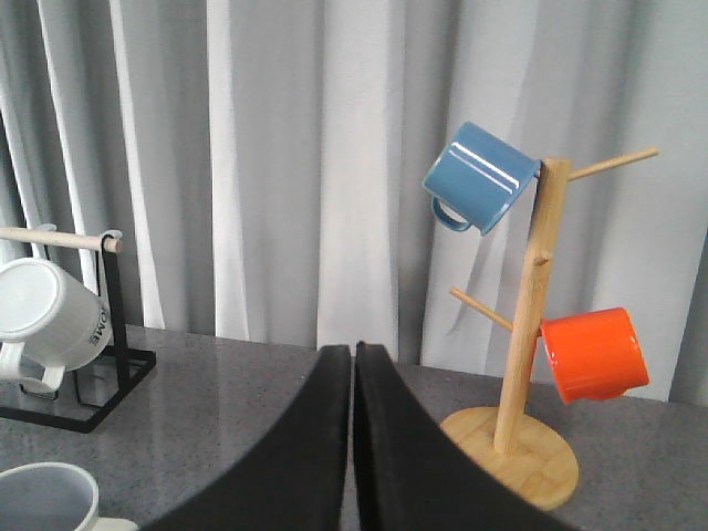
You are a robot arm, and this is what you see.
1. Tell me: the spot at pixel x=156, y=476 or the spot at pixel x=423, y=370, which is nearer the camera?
the spot at pixel x=156, y=476
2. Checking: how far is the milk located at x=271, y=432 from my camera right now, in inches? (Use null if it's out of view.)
null
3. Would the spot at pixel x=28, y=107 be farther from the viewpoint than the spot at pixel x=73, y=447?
yes
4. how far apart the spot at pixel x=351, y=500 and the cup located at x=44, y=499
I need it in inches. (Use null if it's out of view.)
14.0in
